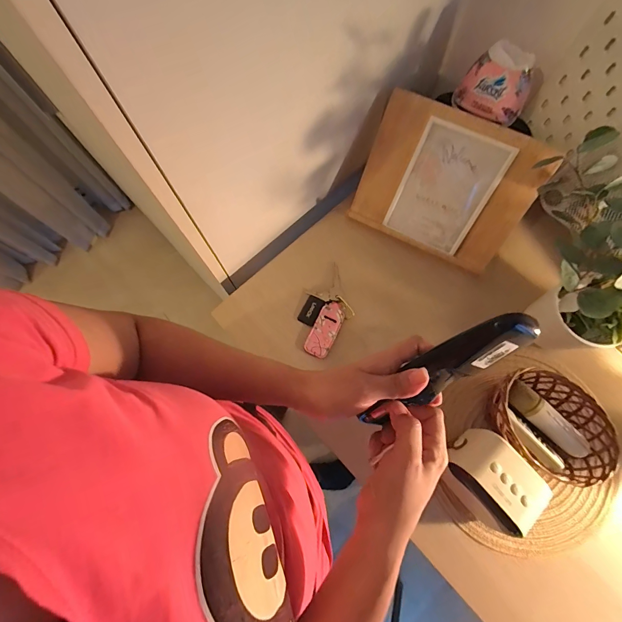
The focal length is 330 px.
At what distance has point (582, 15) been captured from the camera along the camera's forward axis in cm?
40.8

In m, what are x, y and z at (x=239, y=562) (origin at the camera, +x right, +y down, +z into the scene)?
(-0.042, 0.148, 0.197)

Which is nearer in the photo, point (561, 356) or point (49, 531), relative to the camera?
point (49, 531)

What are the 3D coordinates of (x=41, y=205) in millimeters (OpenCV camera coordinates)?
(-1054, -412, 1303)

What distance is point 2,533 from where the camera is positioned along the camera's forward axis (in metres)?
0.13

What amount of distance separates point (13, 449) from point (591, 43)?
68.2 cm

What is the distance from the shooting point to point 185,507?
0.620ft

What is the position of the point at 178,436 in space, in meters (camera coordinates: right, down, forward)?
(-0.083, 0.079, 0.209)

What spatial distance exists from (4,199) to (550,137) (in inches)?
56.29

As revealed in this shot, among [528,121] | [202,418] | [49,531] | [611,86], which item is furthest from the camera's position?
[528,121]

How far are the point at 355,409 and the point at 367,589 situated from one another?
0.428ft

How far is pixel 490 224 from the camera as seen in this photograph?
20.68 inches

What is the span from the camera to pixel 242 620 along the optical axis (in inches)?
7.19

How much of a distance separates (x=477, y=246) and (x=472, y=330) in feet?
1.19

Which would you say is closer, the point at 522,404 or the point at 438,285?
the point at 522,404

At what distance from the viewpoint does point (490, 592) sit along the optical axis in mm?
477

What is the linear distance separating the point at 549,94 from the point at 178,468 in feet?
2.18

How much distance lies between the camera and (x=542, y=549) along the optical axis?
459 mm

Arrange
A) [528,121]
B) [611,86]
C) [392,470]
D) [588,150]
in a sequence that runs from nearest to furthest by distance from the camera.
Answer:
[392,470], [588,150], [611,86], [528,121]

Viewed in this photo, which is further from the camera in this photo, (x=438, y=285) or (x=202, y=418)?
(x=438, y=285)

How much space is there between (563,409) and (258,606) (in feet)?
1.62

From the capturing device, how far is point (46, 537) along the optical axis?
0.471ft

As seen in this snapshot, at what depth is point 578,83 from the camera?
45.5 centimetres
